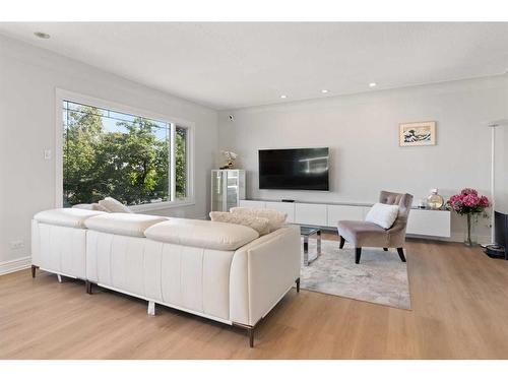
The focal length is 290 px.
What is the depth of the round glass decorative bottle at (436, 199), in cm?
438.7
